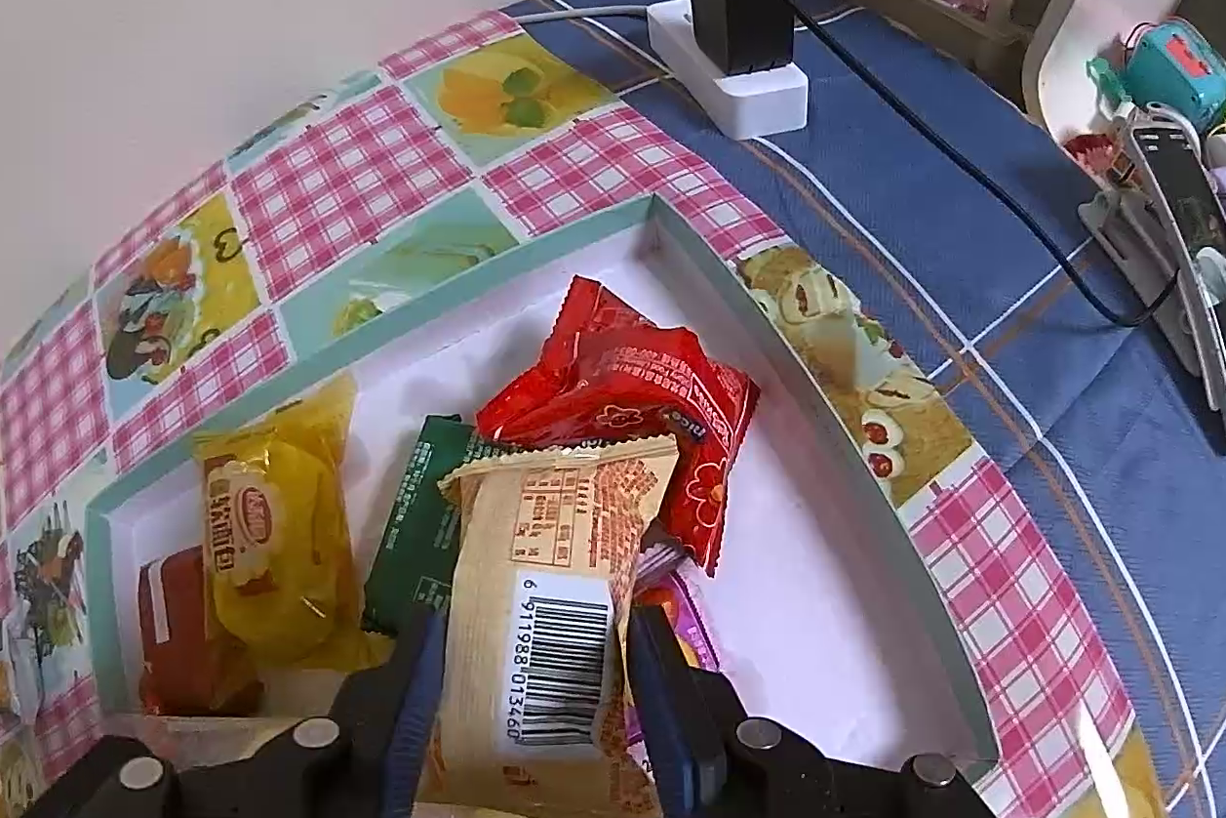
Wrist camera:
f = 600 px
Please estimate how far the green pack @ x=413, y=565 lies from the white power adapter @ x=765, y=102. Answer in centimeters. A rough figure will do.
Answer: Somewhere around 26 cm.
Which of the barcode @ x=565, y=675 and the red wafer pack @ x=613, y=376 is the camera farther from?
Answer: The red wafer pack is further.
